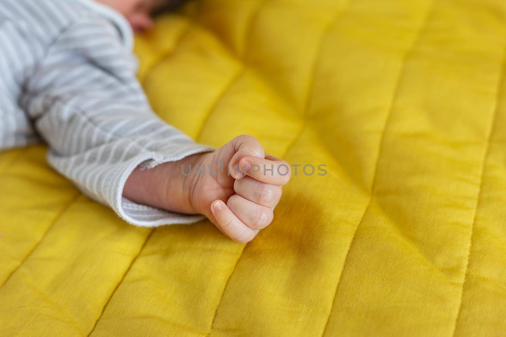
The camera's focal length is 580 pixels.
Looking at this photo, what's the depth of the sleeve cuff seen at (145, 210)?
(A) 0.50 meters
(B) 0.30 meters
(B) 0.30 meters
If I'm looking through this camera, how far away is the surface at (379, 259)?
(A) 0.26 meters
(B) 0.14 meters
(A) 0.26 meters
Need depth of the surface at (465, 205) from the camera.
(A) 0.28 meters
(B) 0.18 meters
(A) 0.28 meters
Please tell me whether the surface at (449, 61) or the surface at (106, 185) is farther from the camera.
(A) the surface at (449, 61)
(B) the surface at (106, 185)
(A) the surface at (449, 61)
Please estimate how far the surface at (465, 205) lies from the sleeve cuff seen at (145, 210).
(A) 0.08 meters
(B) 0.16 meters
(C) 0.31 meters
(B) 0.16 meters
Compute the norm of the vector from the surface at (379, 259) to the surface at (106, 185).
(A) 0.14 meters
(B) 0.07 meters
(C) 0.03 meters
(A) 0.14 meters
